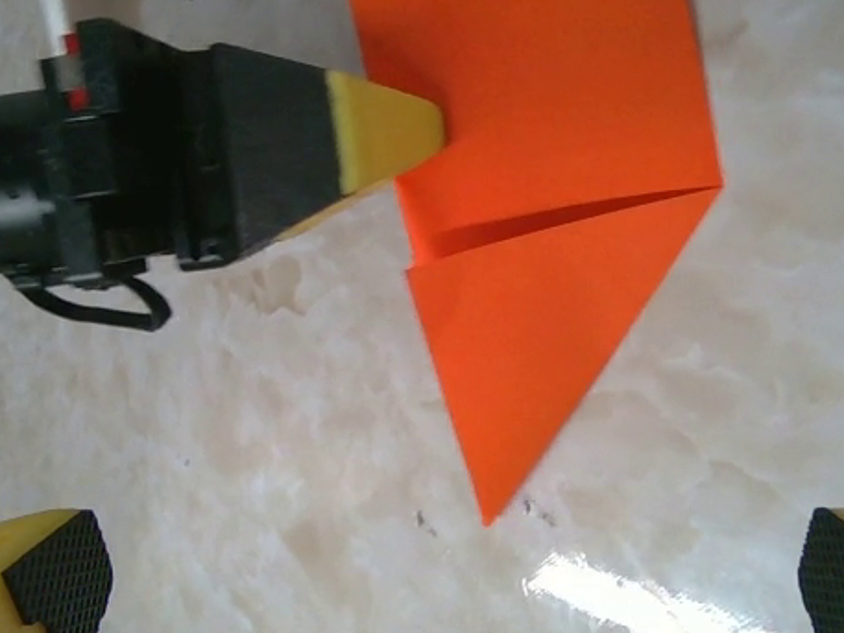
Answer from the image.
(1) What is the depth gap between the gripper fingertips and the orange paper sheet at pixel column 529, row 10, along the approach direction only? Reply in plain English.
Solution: Along the gripper's pointing direction, the orange paper sheet at pixel column 529, row 10 lies ahead of the fingertips by 0.159 m.
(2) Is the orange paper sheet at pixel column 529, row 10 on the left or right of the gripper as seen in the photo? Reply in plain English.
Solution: The orange paper sheet at pixel column 529, row 10 is positioned to the gripper's right.
